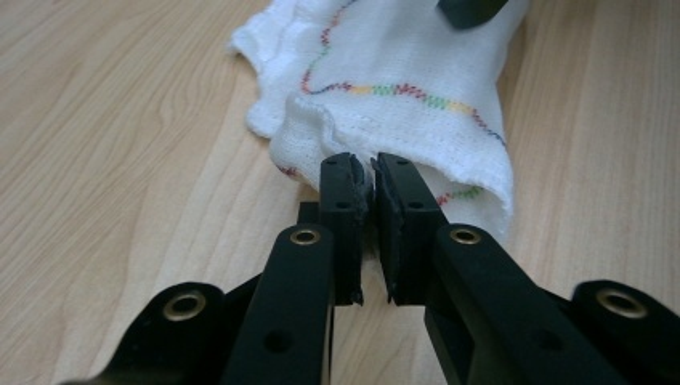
Input: I need to know which of the spot at pixel column 473, row 262 and the cloth seen at column 401, row 72 is farther from the camera.
Output: The cloth seen at column 401, row 72.
Input: Distance from camera to the spot at pixel column 72, row 252: does it exceed 2.5 in? Answer yes or no.
Output: Yes.
Input: Answer this for the image: the spot at pixel column 74, row 292 closer to the camera than the spot at pixel column 186, row 161? Answer yes or no.
Output: Yes.
Input: Find which of the spot at pixel column 268, row 284 and the spot at pixel column 400, row 331 lies farther from the camera.
Output: The spot at pixel column 400, row 331.
